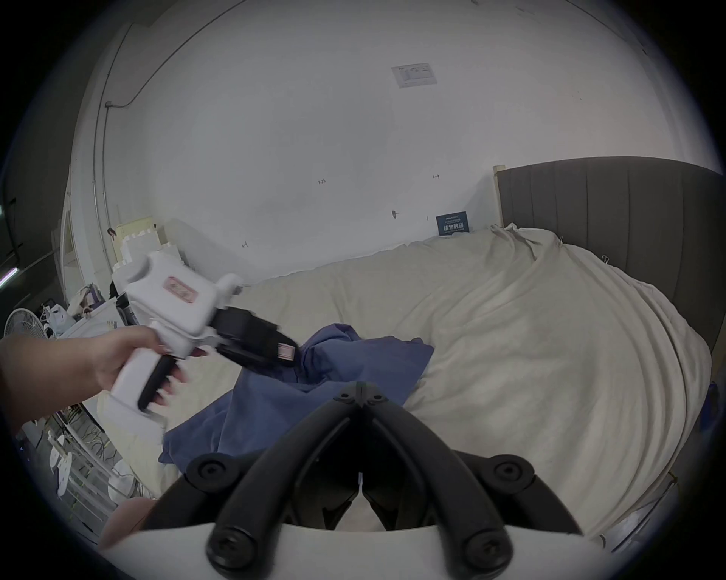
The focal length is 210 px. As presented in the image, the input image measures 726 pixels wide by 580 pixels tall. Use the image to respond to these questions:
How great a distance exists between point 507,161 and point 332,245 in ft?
3.765

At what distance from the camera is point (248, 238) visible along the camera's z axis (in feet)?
4.124

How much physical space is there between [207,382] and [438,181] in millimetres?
1273

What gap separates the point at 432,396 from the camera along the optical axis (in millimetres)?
263

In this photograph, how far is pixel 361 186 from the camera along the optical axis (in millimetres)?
1070

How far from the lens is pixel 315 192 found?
110.7cm

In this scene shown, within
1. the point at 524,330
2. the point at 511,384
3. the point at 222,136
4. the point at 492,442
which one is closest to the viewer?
the point at 492,442

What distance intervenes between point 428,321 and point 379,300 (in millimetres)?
171

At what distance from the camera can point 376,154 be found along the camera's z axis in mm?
991

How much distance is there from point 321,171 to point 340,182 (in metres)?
0.125

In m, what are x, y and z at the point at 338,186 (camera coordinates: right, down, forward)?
(-0.134, -0.569, 1.082)

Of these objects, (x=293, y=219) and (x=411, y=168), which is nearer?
(x=411, y=168)

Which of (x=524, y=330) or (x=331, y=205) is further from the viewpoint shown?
(x=331, y=205)

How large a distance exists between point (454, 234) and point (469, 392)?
956 mm

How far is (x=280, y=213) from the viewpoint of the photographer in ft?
3.846

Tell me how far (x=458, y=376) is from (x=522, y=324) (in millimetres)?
163

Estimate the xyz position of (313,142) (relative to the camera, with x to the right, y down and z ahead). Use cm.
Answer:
(-27.5, -81.9, 99.1)

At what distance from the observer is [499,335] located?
315mm

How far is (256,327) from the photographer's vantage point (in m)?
0.221

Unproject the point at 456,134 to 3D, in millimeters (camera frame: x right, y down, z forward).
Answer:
(503, -839, 885)

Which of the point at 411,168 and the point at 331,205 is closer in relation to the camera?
the point at 411,168

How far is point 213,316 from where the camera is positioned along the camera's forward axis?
20.0 cm

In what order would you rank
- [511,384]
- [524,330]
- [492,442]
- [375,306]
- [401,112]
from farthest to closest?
[401,112] → [375,306] → [524,330] → [511,384] → [492,442]
